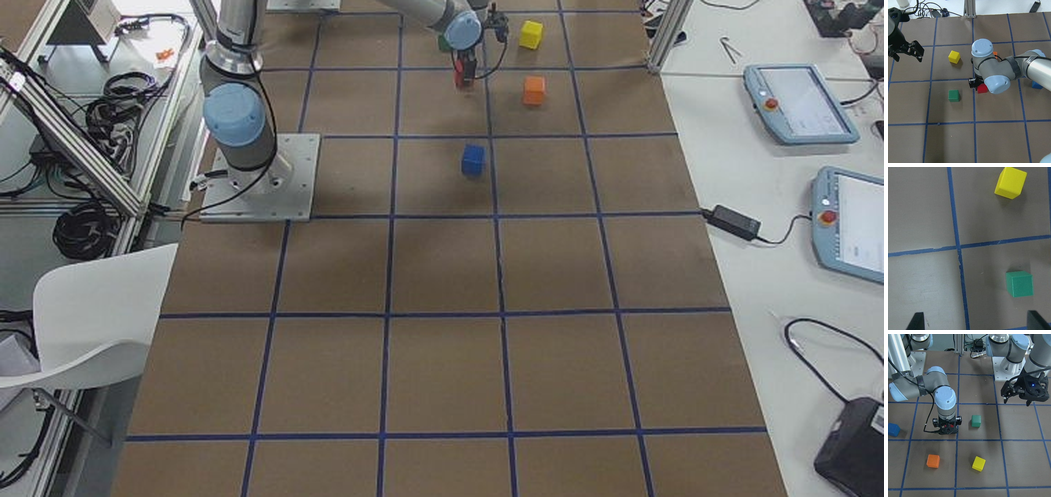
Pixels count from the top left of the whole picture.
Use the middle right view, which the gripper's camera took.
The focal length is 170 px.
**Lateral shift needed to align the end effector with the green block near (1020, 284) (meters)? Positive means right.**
0.124

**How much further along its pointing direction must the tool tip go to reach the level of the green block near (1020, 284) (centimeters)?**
23.2

